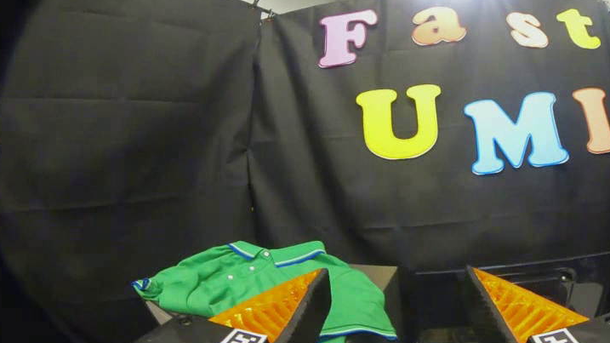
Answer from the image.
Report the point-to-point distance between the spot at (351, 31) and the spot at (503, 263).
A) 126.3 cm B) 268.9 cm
A) 126.3 cm
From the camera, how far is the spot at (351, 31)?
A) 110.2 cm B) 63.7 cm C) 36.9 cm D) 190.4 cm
A) 110.2 cm
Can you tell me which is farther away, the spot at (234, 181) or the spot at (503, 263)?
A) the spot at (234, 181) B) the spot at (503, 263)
A) the spot at (234, 181)
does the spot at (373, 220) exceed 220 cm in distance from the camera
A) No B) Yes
A) No
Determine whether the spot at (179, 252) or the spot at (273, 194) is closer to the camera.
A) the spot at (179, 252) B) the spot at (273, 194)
A) the spot at (179, 252)
